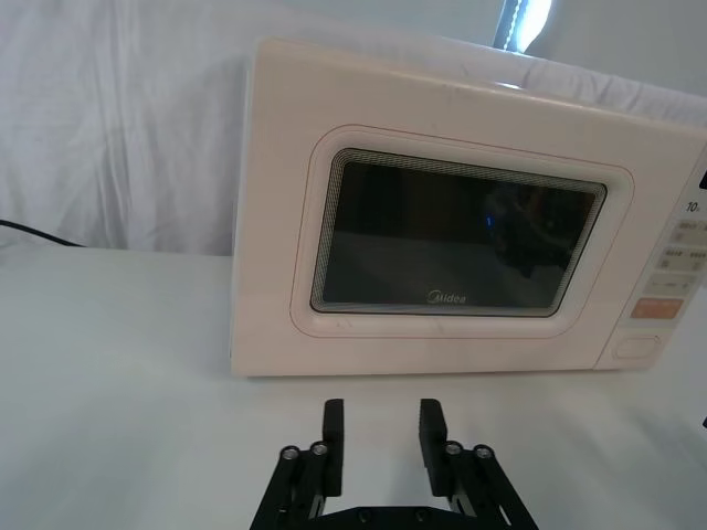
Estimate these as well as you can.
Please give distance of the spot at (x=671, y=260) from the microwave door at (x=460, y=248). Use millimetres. approx 210 millimetres
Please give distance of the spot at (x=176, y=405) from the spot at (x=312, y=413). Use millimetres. approx 99 millimetres
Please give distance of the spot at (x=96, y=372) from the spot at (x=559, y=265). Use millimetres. approx 385 millimetres
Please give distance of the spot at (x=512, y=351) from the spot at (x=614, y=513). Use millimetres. approx 141 millimetres
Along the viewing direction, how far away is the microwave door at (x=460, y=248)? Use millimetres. The microwave door at (x=460, y=248) sits about 341 millimetres away.
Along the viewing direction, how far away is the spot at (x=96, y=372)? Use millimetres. Its depth is about 335 millimetres.
